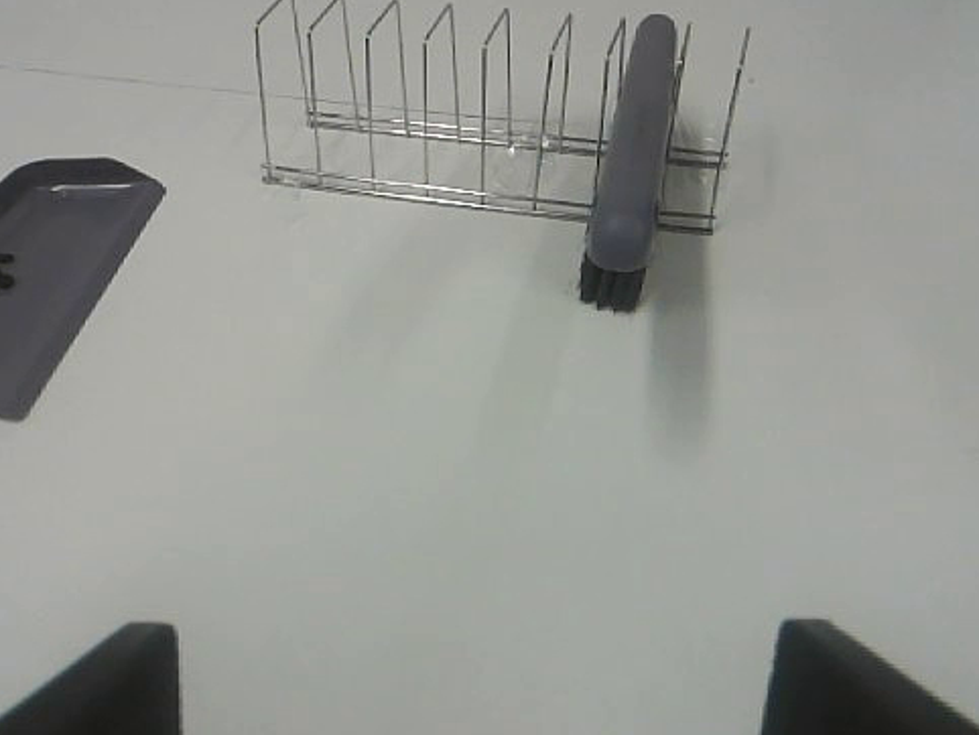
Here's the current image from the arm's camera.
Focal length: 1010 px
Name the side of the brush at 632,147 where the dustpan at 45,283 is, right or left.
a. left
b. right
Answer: a. left
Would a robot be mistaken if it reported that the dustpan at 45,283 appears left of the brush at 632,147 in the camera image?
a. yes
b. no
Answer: b. no
